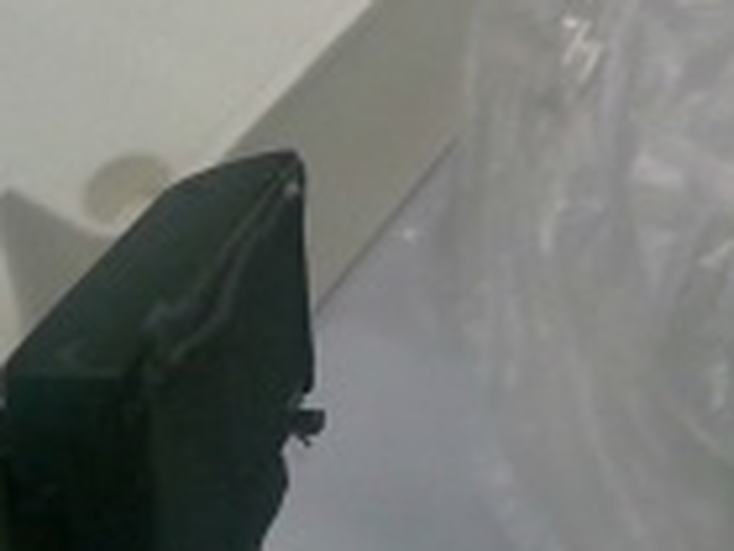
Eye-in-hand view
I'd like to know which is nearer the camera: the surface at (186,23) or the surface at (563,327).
surface at (563,327)

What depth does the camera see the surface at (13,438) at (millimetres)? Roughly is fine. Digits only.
72

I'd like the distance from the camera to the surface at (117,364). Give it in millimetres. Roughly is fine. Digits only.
71

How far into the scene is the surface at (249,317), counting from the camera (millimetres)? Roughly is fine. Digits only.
86

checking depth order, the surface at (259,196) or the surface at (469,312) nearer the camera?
surface at (259,196)

